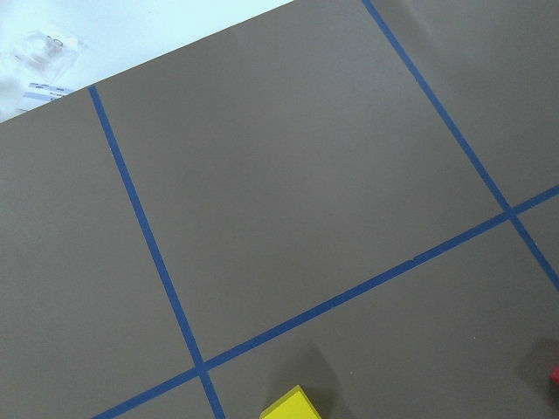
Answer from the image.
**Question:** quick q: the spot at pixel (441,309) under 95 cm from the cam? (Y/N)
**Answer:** Y

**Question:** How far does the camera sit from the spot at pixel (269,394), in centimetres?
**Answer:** roughly 43.9 cm

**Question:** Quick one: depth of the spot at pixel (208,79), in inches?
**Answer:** roughly 21.6 in

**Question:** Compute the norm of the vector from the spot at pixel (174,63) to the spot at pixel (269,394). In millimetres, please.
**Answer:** roughly 440 mm

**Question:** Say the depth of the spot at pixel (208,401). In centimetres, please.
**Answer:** roughly 43.9 cm

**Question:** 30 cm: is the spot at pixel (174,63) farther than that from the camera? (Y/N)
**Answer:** Y

